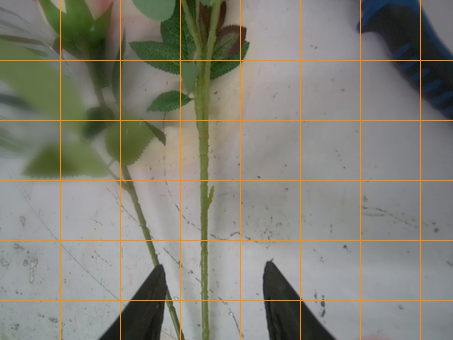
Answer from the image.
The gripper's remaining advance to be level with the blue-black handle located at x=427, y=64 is 1.8in.
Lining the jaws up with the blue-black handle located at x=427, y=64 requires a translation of 4.3in right and 3.5in up.
